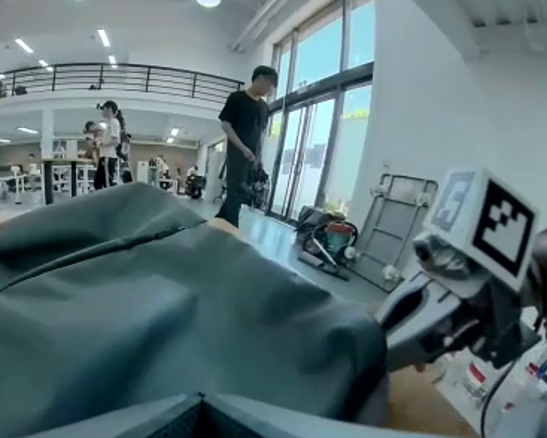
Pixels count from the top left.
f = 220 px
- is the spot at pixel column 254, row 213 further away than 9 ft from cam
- yes
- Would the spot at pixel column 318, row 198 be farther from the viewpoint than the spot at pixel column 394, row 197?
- yes
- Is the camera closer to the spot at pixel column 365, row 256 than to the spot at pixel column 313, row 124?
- yes
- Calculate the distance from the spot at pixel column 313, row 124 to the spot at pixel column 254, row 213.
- 7.3 ft
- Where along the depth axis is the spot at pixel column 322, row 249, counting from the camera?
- 8.1 ft
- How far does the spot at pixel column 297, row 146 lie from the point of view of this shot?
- 15.6 ft
